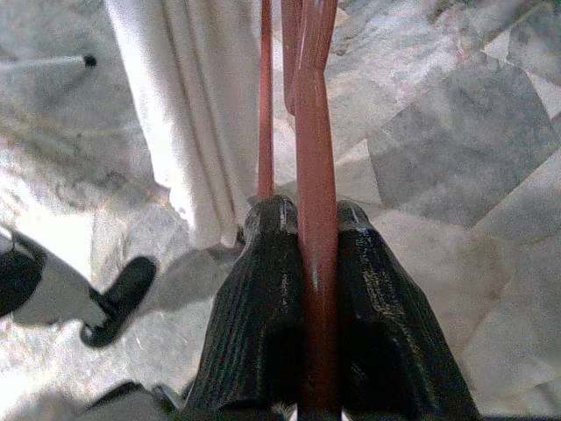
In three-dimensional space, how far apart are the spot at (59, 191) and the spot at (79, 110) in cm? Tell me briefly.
Somewhere around 21.3 cm.
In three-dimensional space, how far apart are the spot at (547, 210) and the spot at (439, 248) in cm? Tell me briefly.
Somewhere around 25.2 cm.
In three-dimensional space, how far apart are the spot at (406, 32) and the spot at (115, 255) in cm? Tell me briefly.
Somewhere around 88.7 cm.
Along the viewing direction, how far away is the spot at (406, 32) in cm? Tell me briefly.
Estimated at 92.1 cm.
